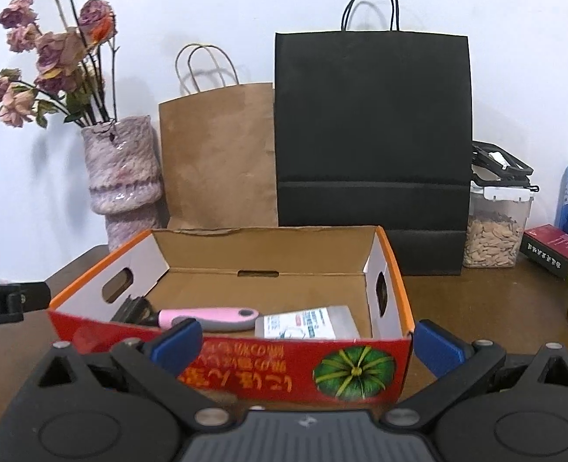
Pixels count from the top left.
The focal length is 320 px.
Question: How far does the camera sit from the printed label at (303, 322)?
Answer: Approximately 26.5 centimetres.

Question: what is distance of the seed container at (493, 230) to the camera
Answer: Approximately 39.0 centimetres.

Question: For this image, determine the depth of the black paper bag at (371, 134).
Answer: Depth: 38.3 centimetres.

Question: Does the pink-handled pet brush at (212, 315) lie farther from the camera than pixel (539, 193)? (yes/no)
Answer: no

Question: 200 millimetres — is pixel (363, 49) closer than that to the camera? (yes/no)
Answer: no

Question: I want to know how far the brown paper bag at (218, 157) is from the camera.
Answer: The depth is 47.4 centimetres.

